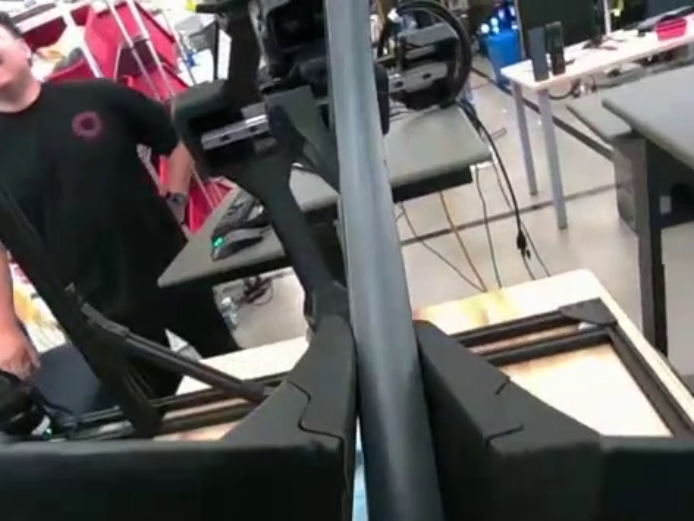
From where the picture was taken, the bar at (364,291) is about 0.093 meters away.
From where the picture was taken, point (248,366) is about 0.882 meters away.
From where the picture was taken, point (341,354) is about 0.083 meters away.
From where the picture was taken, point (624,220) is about 2.372 meters away.
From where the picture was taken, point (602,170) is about 2.903 meters away.
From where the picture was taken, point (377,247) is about 0.097 meters away.
